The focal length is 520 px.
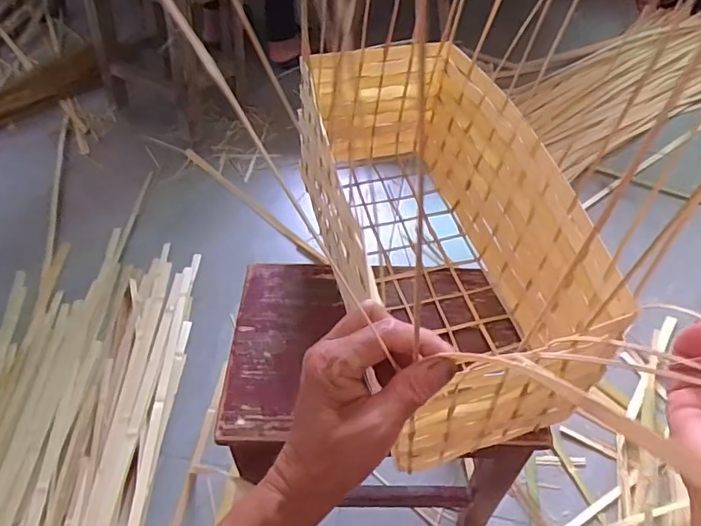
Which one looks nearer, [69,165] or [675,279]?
[675,279]

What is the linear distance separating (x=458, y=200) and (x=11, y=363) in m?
0.859

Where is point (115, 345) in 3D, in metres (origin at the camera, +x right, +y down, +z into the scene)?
(-0.432, 0.153, 0.969)

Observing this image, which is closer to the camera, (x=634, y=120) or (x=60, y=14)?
(x=634, y=120)

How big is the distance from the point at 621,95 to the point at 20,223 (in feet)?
5.491

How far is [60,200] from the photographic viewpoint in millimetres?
1219

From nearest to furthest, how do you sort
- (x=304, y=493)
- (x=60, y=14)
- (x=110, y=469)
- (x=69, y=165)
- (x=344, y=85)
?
(x=304, y=493), (x=344, y=85), (x=110, y=469), (x=69, y=165), (x=60, y=14)

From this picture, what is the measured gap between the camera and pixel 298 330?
56.5cm

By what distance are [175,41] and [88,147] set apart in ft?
1.211

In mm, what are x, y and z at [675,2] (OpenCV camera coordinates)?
(1250, -1000, 1922)

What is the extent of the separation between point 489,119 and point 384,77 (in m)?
0.145

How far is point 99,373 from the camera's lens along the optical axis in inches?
36.86

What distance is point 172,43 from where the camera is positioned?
46.52 inches

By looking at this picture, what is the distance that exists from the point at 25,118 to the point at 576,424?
5.027 ft

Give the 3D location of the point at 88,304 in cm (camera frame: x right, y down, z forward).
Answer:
(-51.4, 8.1, 103.9)

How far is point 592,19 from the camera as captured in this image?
198.2 centimetres

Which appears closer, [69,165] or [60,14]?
[69,165]

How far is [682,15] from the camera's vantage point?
198.8 centimetres

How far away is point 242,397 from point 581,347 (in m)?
0.315

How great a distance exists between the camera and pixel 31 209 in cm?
133.5

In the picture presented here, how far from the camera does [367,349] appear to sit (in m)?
0.309

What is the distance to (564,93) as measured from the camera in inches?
61.80

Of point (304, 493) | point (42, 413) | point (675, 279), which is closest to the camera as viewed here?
point (304, 493)
